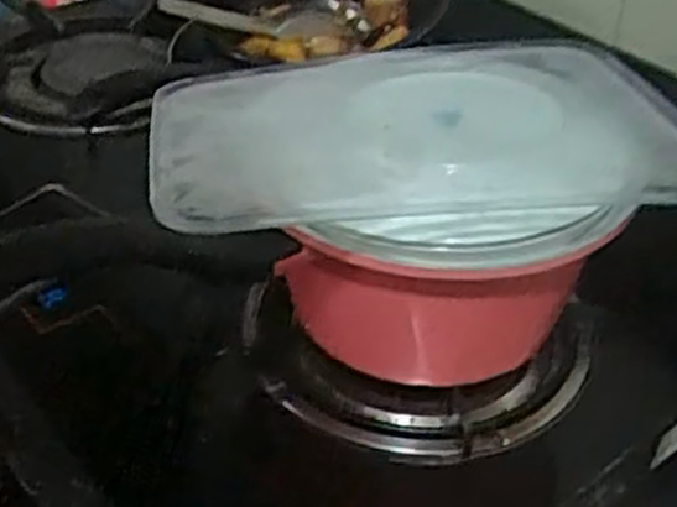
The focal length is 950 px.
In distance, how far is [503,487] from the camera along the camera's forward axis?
0.54 meters

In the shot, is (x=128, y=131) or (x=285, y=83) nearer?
(x=285, y=83)

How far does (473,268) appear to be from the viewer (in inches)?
16.15

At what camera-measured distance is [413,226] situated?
1.326ft

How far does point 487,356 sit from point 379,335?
5.7 centimetres

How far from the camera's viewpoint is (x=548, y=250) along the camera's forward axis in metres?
0.41

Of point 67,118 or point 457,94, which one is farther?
point 67,118

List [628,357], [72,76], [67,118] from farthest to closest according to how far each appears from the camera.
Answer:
[72,76] → [67,118] → [628,357]

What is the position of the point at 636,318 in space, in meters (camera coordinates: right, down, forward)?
(0.166, 0.036, 0.528)

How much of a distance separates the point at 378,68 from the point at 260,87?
0.207 ft

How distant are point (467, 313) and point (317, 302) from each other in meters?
0.07

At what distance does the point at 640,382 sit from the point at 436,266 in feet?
0.65

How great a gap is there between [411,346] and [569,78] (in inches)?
6.58

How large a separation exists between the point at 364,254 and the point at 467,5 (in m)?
0.29

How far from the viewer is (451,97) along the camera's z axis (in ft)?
1.59

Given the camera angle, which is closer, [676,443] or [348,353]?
[348,353]

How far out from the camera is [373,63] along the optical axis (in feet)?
1.67

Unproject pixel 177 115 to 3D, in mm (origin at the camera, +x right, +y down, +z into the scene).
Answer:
(-84, -72, 497)

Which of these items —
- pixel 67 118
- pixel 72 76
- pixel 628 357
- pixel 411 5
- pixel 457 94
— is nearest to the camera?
pixel 457 94

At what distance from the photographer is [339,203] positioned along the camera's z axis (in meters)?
0.38

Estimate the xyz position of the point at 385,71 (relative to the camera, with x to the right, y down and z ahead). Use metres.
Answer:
(0.025, -0.097, 0.504)

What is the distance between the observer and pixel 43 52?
0.85 metres

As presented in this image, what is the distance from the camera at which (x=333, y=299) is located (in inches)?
18.05
